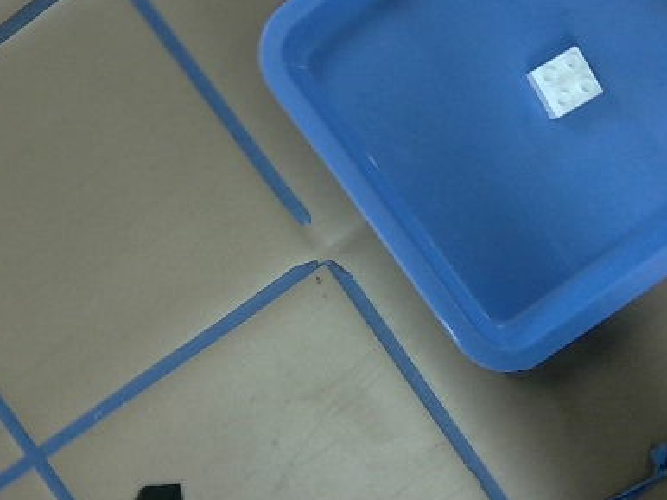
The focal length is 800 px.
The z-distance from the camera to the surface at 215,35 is 51.7 cm.
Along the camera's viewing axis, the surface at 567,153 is 50.3 cm out.
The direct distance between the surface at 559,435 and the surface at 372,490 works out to 12.8 cm.
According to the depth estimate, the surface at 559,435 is 52.4 cm from the camera.
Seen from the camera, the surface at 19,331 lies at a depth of 55.2 cm.
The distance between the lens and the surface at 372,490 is 54.0 cm.
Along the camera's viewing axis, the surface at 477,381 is 52.5 cm out.
